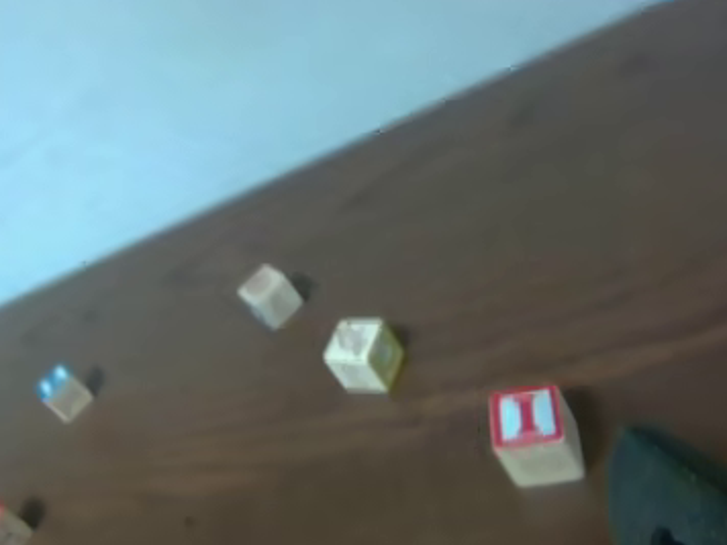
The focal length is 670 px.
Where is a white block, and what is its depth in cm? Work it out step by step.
Pixel: (534, 425)
Opposite edges: (527, 389), (543, 483)
Size in pixels = sqrt((543 - 527)**2 + (483 - 389)**2) = 95 px
True size ~ 4.0 cm
Depth = focal length * true size / size in pixels = 670 * 4.0 / 95 = 28.2 cm
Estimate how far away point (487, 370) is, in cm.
35.1
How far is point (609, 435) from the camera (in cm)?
28.9
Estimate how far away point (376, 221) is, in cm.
51.2
